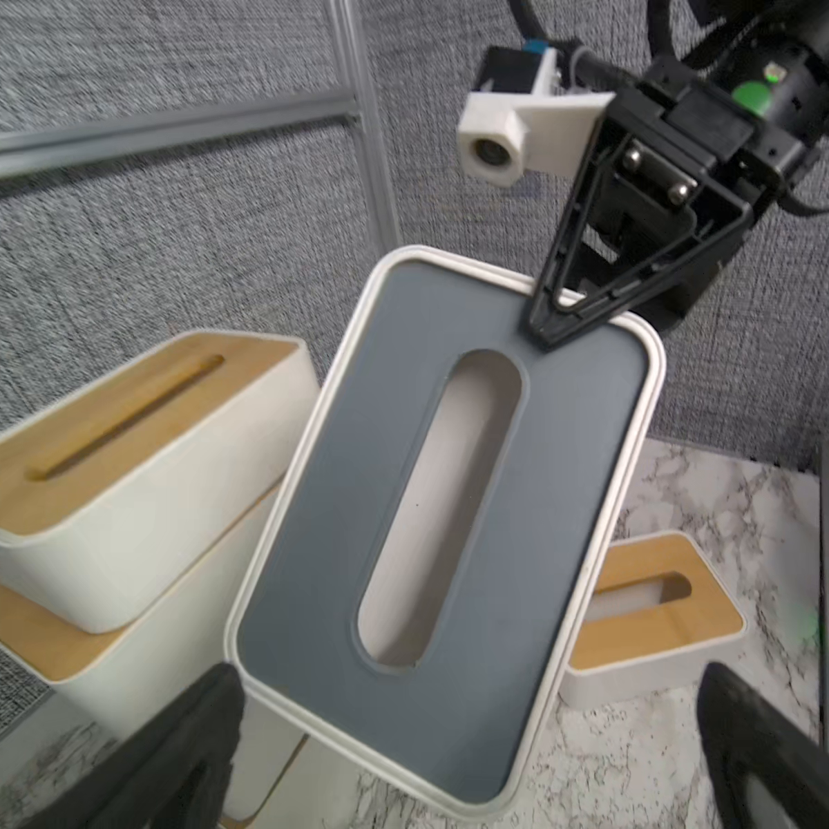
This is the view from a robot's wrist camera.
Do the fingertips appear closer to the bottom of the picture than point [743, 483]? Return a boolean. true
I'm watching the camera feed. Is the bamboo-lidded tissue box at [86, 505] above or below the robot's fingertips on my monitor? above
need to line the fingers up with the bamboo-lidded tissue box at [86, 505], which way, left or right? left
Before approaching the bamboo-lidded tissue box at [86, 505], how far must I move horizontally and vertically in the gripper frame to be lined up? 6.3 in to the left / 1.2 in down
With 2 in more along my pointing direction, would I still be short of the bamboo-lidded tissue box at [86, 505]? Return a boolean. true
